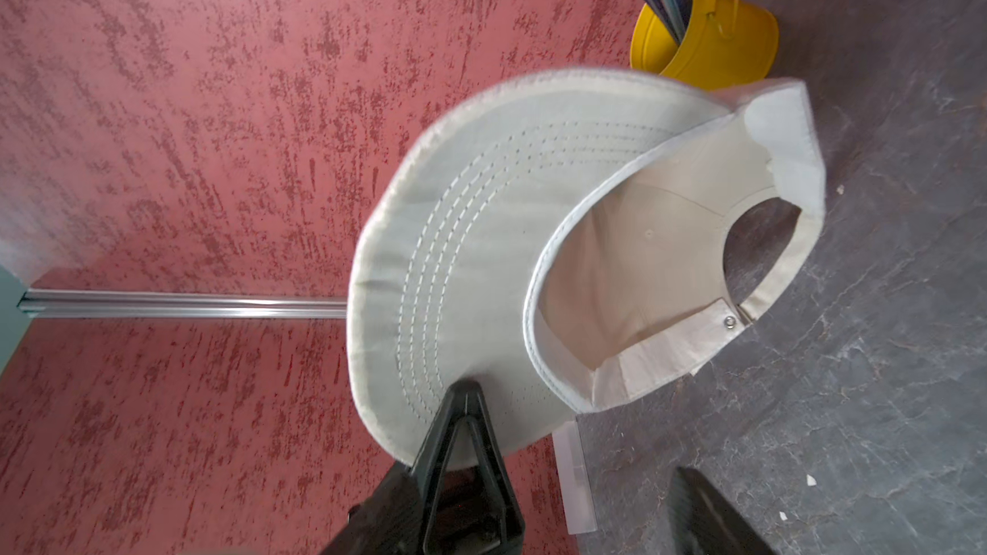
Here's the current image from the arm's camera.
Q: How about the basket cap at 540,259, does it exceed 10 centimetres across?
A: yes
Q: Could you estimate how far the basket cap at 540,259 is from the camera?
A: 0.158 metres
